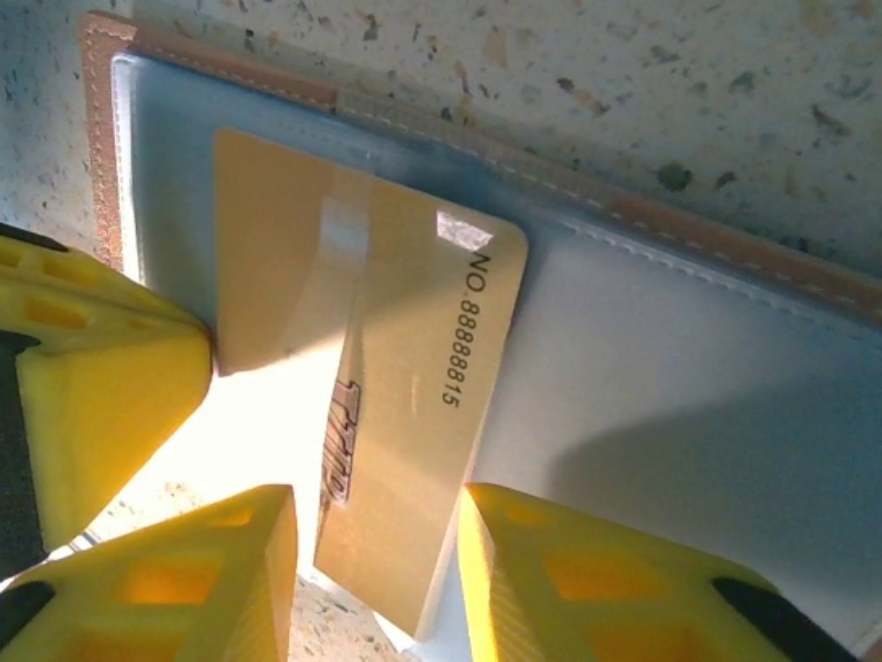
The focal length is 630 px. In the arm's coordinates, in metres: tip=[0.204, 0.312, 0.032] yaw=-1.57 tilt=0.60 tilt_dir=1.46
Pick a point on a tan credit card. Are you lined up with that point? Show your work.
Tan credit card: at (414, 373)
Where the gripper would land if lowered straight down: (425, 463)
Gap right in the picture ≈ -0.002 m
Gap up in the picture ≈ 0.017 m
Picture right, in the arm's axes = (cos(yaw), sin(yaw)) = (cos(-1.57), sin(-1.57)) = (0.001, -1.000)
Picture up, in the arm's axes = (-sin(yaw), cos(yaw)) = (1.000, 0.001)
Move = gap right × picture right + gap up × picture up = -0.002 × (0.001, -1.000) + 0.017 × (1.000, 0.001) = (0.017, 0.002) m
Target = tip + move = (0.204, 0.312) + (0.017, 0.002) = (0.221, 0.314) m
Length of the move = √(0.017² + 0.002²) = 0.017 m
Lined up (within 0.02 m)? 0.017 < 0.02, so yes
